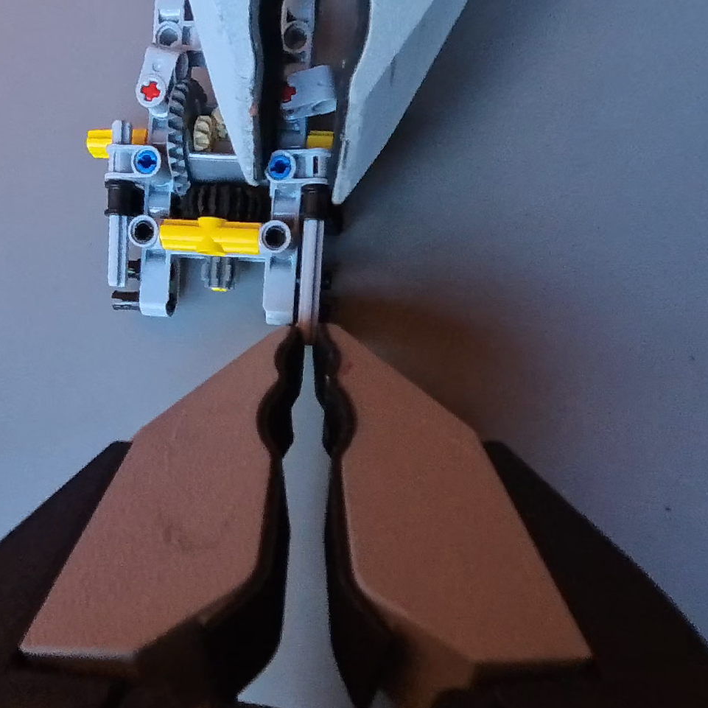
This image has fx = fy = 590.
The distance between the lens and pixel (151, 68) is 0.143m.
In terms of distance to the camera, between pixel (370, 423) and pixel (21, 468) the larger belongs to pixel (21, 468).
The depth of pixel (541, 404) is 0.149m.
